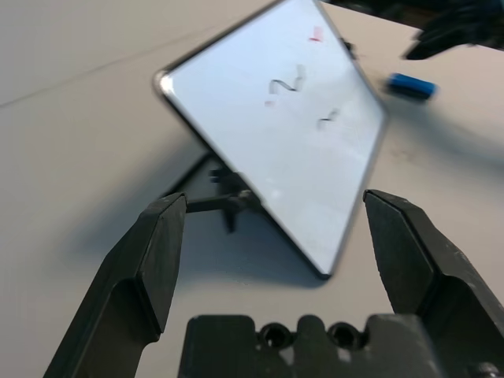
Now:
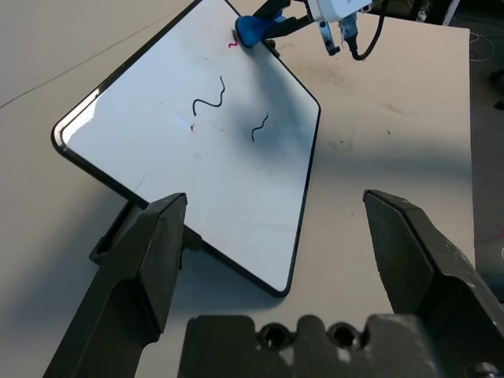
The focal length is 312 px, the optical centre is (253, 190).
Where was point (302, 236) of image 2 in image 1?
[352, 230]
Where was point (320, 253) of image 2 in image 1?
[368, 249]
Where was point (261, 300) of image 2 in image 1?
[307, 279]
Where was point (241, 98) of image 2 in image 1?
[314, 89]
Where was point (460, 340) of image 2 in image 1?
on the gripper
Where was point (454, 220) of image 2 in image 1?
out of view
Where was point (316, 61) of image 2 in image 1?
[391, 75]
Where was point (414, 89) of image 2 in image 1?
[489, 114]
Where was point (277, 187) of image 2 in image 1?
[335, 178]
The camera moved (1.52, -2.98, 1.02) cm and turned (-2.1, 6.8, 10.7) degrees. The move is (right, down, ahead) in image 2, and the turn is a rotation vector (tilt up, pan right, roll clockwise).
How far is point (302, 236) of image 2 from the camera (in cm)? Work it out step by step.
In image 1: (352, 230)
Lens distortion: small
Corrected for the turn = (352, 230) rotated by (2.1, -6.8, -10.7) degrees = (317, 202)
Parallax in y = 202 − 236 = -34 px
Pixels from centre = 202 − 190 = 12 px
Depth = (focal length × move down − pixels from centre × move ahead) / parallax = (312 × (-2.98) − 12 × 1.02) / (-34) = (-929.76 − 12.24) / (-34) = -942 / (-34) = 27.7 cm
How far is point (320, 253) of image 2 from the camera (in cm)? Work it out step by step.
In image 1: (368, 249)
Lens distortion: small
Corrected for the turn = (368, 249) rotated by (2.1, -6.8, -10.7) degrees = (335, 217)
Parallax in y = 217 − 253 = -36 px
Pixels from centre = 217 − 190 = 27 px
Depth = (focal length × move down − pixels from centre × move ahead) / parallax = (312 × (-2.98) − 27 × 1.02) / (-36) = (-929.76 − 27.54) / (-36) = -957.3 / (-36) = 26.6 cm
